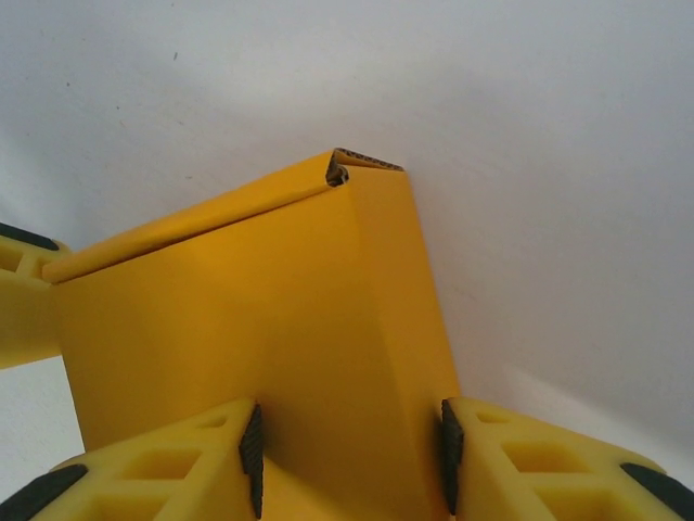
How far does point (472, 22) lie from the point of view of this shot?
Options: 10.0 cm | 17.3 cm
10.0 cm

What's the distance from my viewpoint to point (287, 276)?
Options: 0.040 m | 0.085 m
0.085 m

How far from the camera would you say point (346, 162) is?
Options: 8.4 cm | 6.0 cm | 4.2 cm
8.4 cm

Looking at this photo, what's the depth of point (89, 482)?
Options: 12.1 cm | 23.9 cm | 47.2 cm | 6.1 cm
6.1 cm

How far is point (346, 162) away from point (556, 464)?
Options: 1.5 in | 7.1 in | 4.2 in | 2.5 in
2.5 in

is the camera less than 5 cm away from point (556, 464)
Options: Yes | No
No

